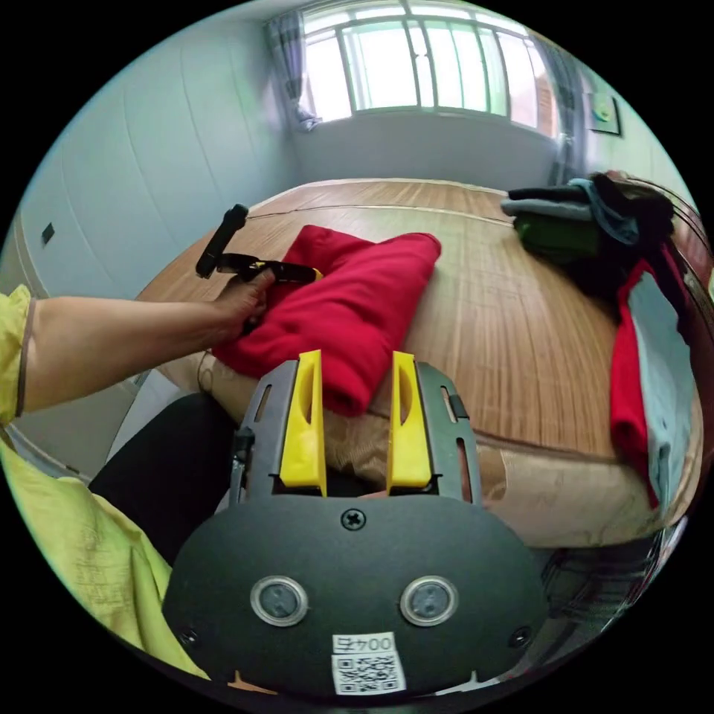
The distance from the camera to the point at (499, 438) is 21 cm.
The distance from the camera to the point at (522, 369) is 25 cm.
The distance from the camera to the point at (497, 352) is 28 cm.
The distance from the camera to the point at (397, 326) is 28 cm.
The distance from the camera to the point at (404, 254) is 32 cm.
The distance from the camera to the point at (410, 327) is 33 cm.
